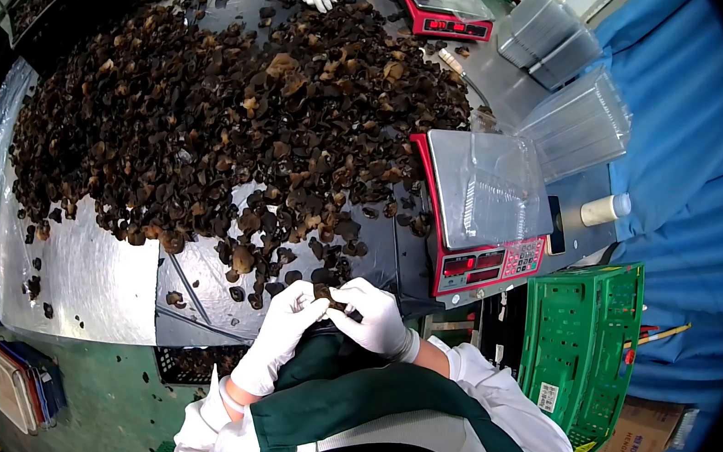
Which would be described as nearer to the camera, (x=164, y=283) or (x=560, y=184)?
(x=164, y=283)

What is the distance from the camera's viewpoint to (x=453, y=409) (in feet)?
0.704

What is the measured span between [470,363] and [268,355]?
0.950 ft

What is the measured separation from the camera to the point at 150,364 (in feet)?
3.410

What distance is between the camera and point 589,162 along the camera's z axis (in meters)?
0.518

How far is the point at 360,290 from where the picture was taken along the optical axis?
339mm

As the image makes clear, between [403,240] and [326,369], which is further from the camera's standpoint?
[403,240]

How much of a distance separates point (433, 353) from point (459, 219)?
0.231 metres

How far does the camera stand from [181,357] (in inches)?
38.00

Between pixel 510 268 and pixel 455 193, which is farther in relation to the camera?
pixel 510 268

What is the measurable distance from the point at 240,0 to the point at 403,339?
919 millimetres

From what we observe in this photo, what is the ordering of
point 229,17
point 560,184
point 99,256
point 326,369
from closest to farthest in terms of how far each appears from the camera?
point 326,369 < point 99,256 < point 229,17 < point 560,184

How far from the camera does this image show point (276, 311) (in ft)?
1.120

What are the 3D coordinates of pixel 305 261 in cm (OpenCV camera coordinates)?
(-10.1, 6.4, 50.6)

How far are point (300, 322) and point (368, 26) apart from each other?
681 millimetres

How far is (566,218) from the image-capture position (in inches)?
27.86

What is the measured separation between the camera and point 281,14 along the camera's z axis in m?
0.581

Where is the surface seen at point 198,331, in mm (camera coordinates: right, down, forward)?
(-300, 202, 437)

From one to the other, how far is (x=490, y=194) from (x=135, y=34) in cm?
84.3

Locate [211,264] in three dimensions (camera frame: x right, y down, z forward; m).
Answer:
(-0.273, 0.073, 0.463)

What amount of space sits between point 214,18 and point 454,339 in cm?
184.2

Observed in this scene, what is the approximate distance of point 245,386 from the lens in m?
0.306

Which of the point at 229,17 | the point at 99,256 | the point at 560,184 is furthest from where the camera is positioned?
the point at 560,184
